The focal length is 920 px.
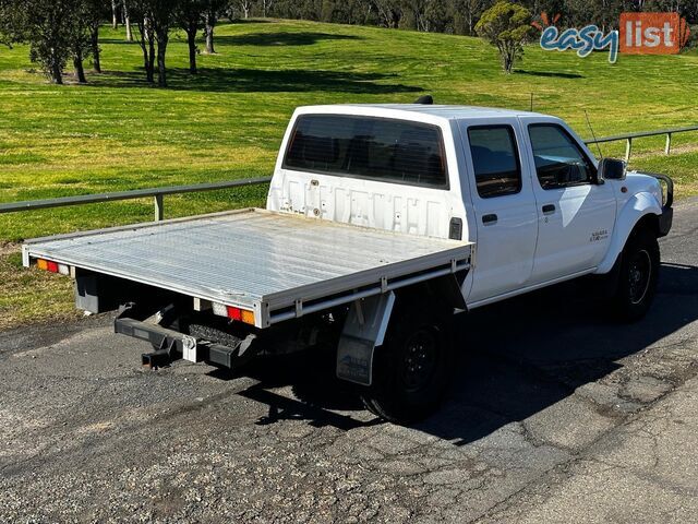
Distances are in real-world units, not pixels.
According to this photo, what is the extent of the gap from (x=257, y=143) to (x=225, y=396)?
20.5 metres

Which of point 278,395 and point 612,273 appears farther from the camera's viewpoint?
point 612,273

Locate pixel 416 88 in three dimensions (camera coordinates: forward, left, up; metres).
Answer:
(47.69, -3.49, 9.00)

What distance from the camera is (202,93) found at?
39.6 metres

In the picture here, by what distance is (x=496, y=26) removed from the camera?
61.4m

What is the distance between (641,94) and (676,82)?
8.97 m

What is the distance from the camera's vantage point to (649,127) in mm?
35219

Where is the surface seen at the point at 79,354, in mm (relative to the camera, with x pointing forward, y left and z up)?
(7434, 2191, -748)

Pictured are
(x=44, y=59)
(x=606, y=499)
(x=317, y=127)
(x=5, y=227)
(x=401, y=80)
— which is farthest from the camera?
(x=401, y=80)

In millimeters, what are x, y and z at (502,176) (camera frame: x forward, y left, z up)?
(7082, -1185, 662)

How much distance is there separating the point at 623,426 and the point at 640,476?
2.64ft

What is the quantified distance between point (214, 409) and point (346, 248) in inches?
56.9

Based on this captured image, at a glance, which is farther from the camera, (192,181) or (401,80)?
(401,80)

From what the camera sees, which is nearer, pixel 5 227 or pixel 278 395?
pixel 278 395

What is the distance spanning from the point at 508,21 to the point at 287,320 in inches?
2293

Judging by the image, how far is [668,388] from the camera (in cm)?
701

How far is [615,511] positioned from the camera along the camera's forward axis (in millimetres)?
5043

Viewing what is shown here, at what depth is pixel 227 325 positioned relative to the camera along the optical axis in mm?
5770

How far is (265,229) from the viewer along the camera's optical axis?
703 cm

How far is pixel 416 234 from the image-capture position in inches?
272

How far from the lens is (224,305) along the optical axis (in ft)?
16.6

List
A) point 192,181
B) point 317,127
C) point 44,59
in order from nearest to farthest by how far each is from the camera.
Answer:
point 317,127, point 192,181, point 44,59

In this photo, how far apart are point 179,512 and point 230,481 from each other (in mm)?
435
